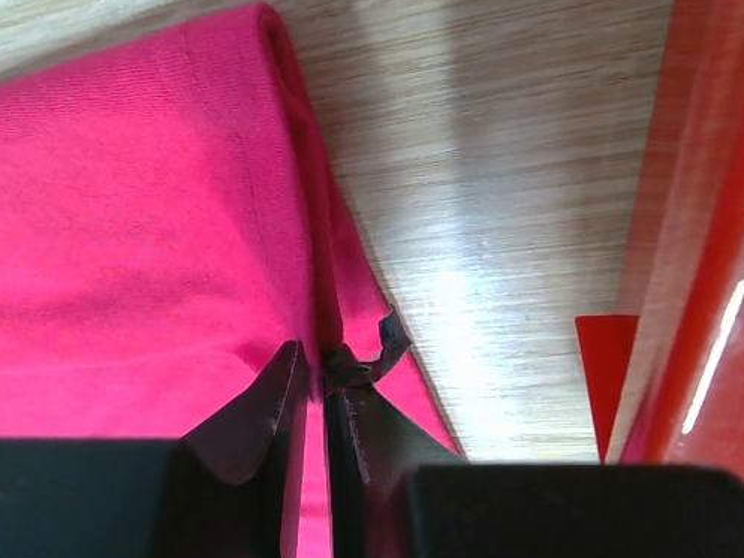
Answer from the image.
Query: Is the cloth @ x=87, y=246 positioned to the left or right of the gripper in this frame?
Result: Left.
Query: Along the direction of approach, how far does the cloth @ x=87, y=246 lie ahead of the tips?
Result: 0.031 m.
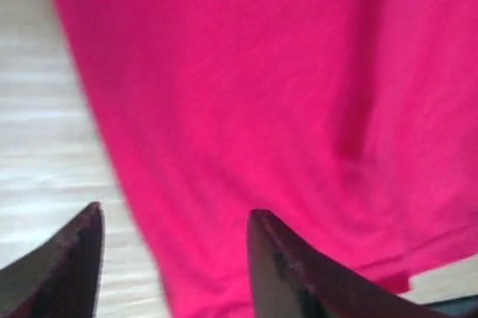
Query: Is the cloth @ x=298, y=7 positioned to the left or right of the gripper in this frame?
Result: Right.
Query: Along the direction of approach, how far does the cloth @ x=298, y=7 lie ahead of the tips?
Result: 0.084 m.
